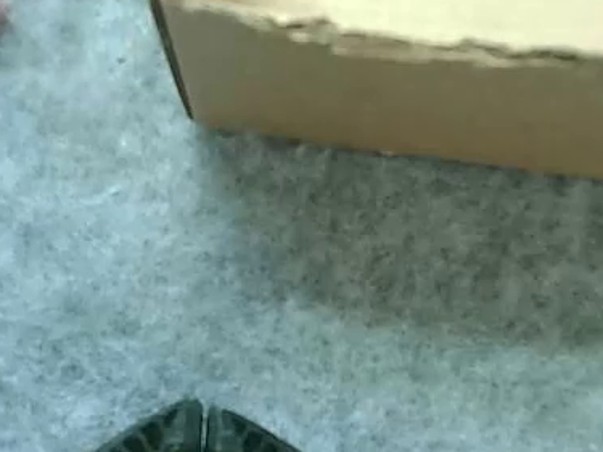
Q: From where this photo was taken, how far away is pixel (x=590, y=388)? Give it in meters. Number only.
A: 0.139
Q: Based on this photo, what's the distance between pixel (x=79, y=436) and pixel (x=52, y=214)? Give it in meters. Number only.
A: 0.044
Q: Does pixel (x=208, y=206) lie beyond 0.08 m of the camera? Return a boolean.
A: True
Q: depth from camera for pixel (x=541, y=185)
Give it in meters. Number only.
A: 0.147
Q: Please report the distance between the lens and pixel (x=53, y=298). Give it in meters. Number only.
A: 0.138
